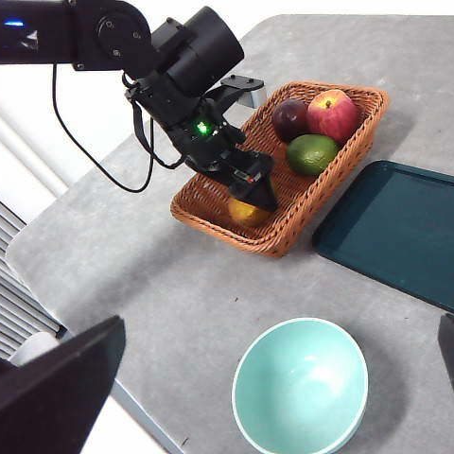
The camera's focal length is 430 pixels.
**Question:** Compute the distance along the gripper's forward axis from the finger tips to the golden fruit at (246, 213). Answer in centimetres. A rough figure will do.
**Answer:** About 40 cm

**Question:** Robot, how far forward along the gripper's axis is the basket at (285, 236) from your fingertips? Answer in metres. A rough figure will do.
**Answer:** About 0.35 m

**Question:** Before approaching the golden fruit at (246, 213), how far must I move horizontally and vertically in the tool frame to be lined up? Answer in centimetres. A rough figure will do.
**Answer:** Left: 4 cm; down: 11 cm

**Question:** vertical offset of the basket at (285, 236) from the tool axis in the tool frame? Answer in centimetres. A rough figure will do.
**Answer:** Down: 12 cm

